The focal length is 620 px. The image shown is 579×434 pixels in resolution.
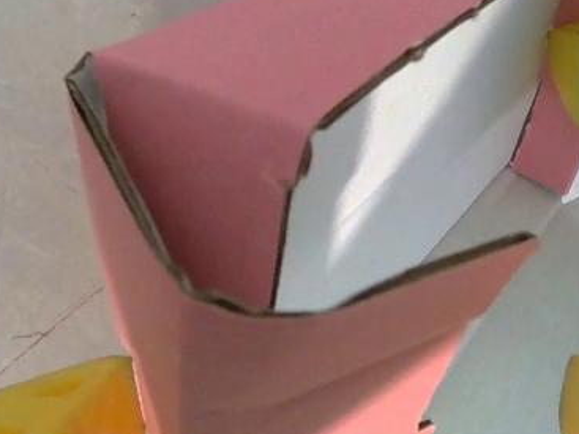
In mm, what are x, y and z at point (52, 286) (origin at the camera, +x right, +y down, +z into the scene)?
(-61, 18, 169)

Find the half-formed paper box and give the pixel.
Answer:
[327,125]

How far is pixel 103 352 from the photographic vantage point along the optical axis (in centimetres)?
17.8

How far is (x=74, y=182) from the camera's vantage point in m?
0.172

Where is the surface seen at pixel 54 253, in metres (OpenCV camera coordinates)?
(-0.061, 0.009, 0.169)

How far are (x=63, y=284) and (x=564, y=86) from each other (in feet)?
0.551

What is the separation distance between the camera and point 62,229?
0.559 feet

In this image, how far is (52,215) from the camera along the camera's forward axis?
0.554 feet

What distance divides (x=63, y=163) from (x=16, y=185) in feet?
0.044

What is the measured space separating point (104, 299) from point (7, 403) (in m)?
0.099

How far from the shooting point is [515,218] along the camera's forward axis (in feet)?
0.792

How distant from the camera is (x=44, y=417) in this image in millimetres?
77

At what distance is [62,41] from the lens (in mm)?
170

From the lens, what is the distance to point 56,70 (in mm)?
168
